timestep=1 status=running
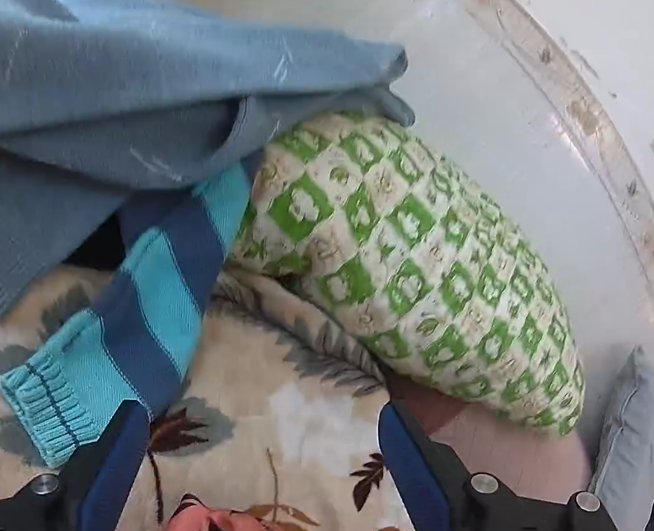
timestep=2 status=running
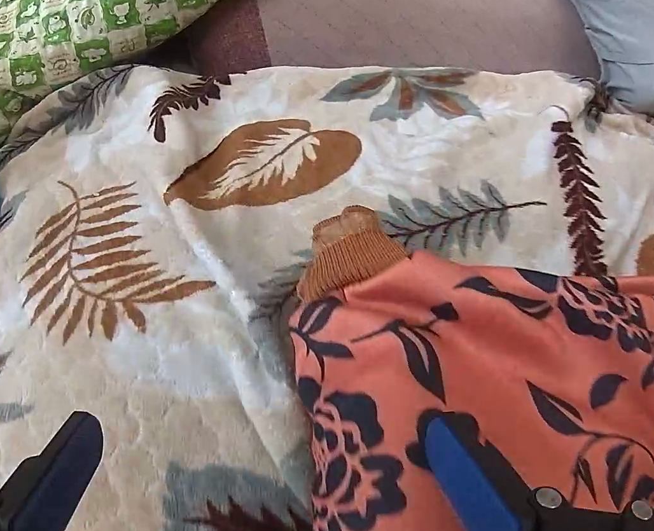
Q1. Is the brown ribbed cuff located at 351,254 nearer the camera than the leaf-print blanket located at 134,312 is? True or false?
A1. true

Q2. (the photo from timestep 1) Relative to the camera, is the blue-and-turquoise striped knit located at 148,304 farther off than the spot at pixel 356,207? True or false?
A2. false

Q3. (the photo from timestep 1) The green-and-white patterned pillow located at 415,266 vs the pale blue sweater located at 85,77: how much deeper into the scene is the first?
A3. The green-and-white patterned pillow located at 415,266 sits 18.3cm further back.

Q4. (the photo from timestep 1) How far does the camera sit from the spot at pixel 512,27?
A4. Roughly 57.4cm from the viewpoint.

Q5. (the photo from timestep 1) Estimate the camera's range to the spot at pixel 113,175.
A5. 19.8cm.

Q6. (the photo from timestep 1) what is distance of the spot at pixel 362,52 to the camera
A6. 33.7cm from the camera.

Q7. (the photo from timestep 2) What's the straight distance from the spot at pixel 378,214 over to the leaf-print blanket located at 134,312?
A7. I get 17.3cm.

